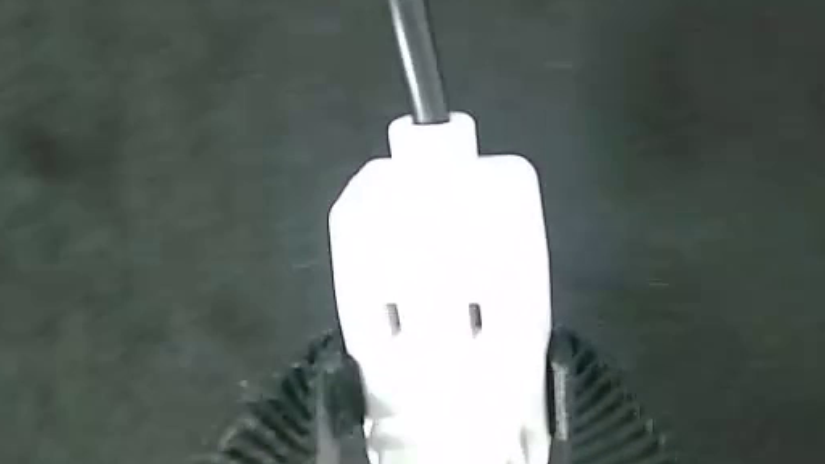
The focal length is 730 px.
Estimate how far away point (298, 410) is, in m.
0.106
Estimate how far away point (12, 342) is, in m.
0.204
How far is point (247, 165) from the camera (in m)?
0.191
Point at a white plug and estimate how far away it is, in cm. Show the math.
Position in the image: (439, 247)
Opposite edges: (364, 389), (545, 373)
Size in pixels = √((545 - 364)² + (389 - 373)²) = 182 px
Real size ≈ 3.0 cm
Distance = focal length × real size / size in pixels = 730 × 3.0 / 182 = 12.0 cm
